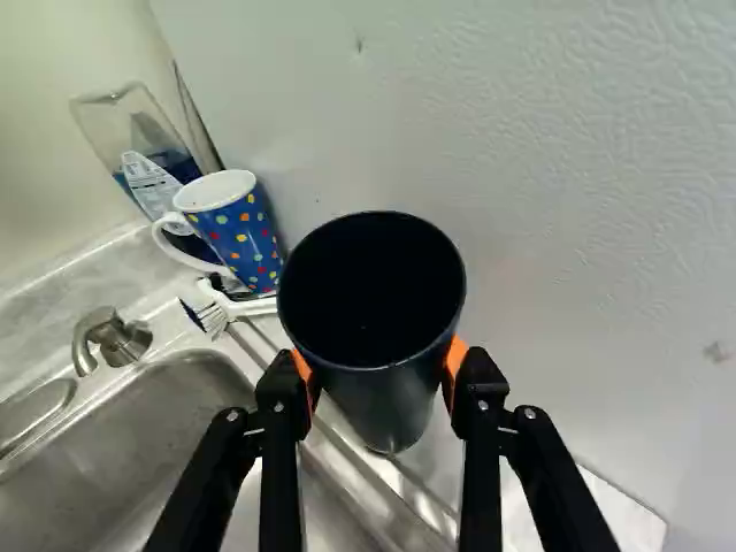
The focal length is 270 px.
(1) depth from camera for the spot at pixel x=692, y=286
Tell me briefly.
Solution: From the lens, the spot at pixel x=692, y=286 is about 0.106 metres away.
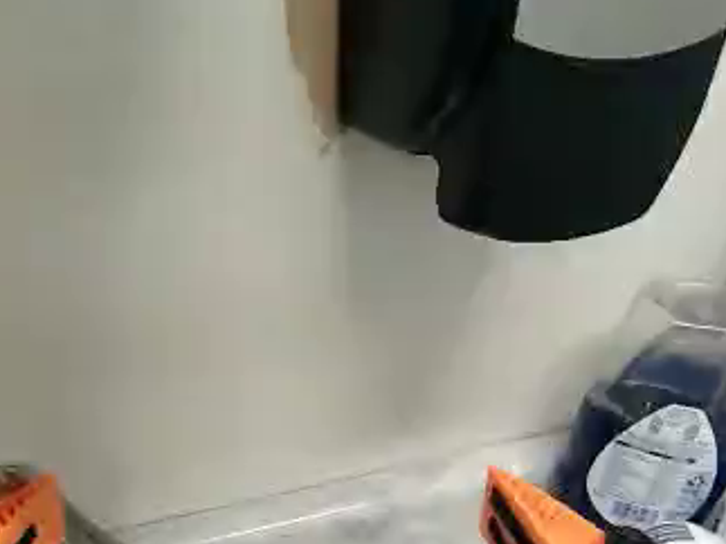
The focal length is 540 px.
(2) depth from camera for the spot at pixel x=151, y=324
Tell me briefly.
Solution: From the lens, the spot at pixel x=151, y=324 is about 0.267 metres away.
